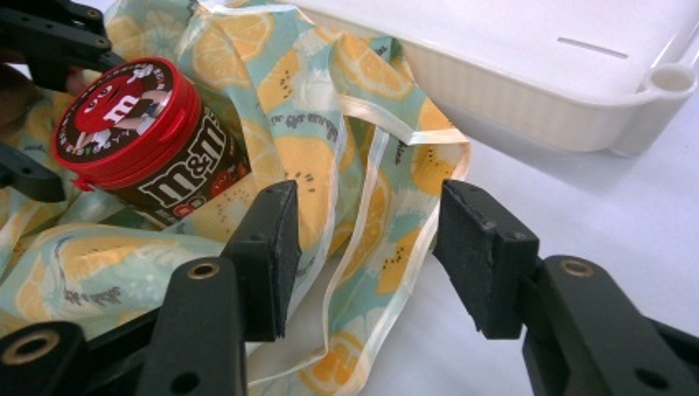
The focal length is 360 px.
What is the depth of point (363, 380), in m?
0.13
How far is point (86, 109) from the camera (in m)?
0.16
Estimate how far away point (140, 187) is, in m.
0.15
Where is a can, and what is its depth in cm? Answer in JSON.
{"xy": [144, 144], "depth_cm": 14.2}
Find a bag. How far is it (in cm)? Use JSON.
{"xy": [309, 88], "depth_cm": 13.7}
